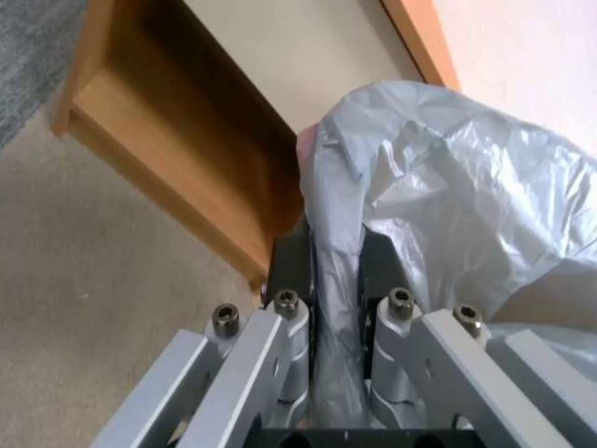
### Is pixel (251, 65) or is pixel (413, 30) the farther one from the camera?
pixel (251, 65)

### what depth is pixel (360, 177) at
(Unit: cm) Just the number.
13.3

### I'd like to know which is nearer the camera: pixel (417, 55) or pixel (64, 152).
pixel (417, 55)

